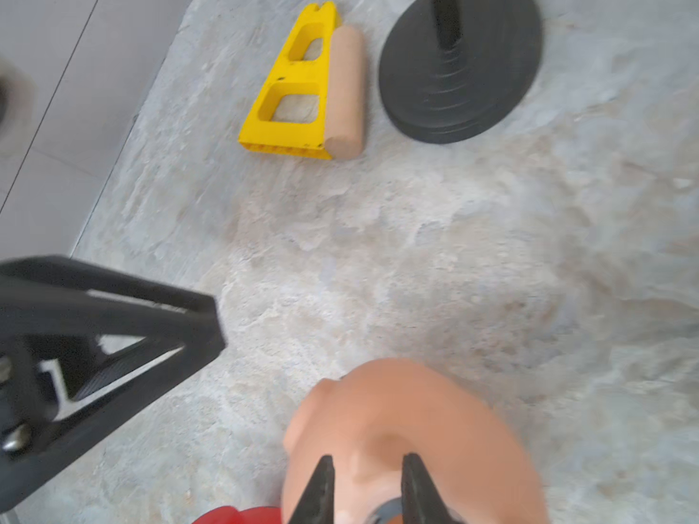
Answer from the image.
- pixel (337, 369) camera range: 23.8 cm
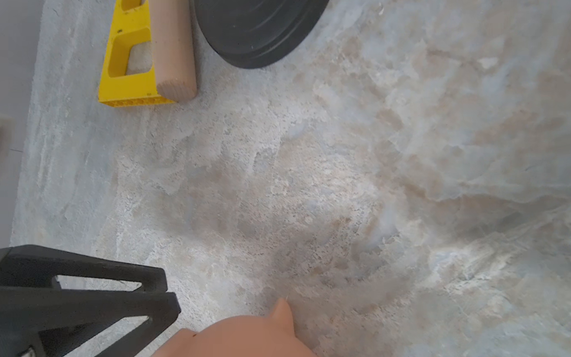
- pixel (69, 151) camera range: 36.4 cm
